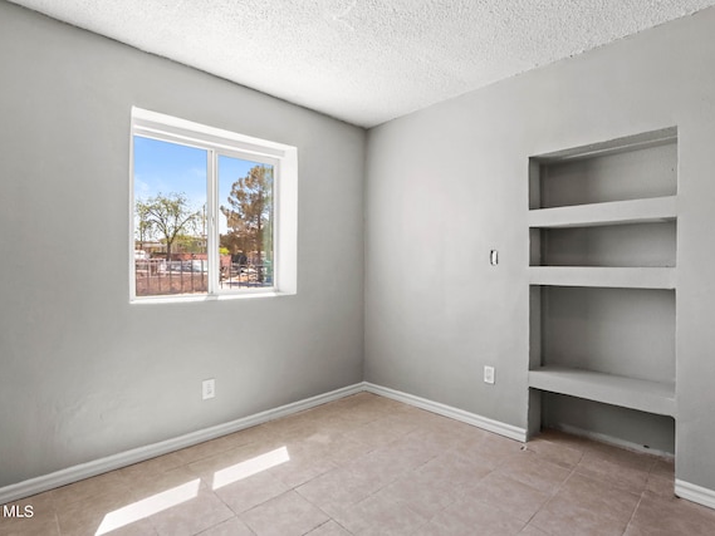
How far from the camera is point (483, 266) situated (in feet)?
9.39

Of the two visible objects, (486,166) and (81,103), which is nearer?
(81,103)

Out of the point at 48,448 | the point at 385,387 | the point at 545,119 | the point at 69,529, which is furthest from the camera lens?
the point at 385,387

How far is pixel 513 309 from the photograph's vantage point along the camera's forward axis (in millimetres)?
2712

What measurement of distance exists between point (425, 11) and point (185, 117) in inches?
60.6

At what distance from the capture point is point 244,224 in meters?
3.05

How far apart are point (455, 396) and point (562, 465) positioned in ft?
2.76

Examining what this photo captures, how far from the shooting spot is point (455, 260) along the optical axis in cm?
302

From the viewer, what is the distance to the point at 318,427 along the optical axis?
2812mm

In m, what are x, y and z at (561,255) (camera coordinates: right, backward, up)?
(1.40, -2.79, 0.09)

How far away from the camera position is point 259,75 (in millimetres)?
2635

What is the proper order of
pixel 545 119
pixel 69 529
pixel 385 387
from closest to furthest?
pixel 69 529, pixel 545 119, pixel 385 387

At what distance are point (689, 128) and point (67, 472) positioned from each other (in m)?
3.62

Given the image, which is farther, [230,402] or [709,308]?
[230,402]

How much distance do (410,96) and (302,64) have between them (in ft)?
2.89

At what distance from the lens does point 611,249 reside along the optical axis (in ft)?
8.44

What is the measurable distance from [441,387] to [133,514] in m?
2.12

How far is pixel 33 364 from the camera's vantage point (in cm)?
196

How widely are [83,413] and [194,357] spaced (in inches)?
25.2

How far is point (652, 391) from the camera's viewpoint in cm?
222

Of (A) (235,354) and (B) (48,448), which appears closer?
(B) (48,448)

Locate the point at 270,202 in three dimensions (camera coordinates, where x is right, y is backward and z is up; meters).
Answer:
(-0.71, -3.23, 0.53)

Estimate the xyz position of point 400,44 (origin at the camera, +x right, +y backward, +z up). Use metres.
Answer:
(0.24, -2.27, 1.26)
